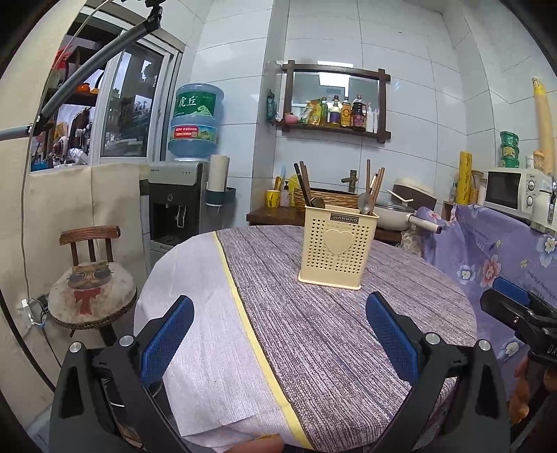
Question: which is deeper the point at <158, 178> or the point at <247, 187>
Answer: The point at <247, 187>.

Question: For my depth test, please say which of the point at <375, 347> and the point at <367, 71> is the farther object.
Answer: The point at <367, 71>.

Question: Along the viewing direction, how far away is the point at <174, 162> (cm)? A rough figure will do. Spell it out.
Answer: Eighty-six centimetres.

Question: What's the distance between the point at <375, 347> and the point at <122, 260> (cm)? A rough figure will do. Spell it out.
Answer: One hundred five centimetres.

